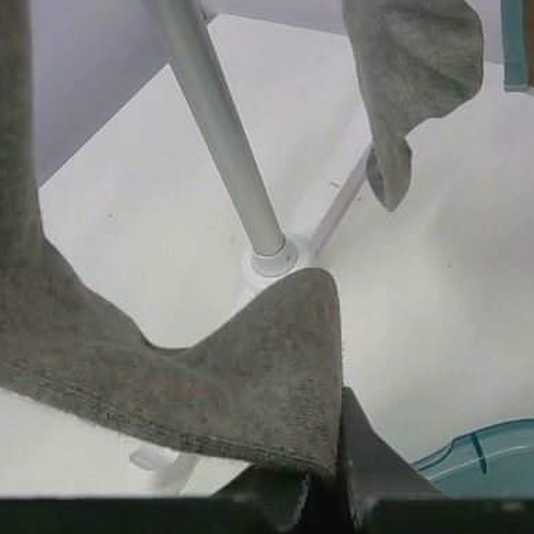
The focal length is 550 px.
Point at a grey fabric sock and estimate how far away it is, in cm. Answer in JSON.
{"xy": [417, 38], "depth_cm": 20.0}
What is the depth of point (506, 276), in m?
0.405
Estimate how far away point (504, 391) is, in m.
0.360
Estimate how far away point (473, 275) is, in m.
0.412
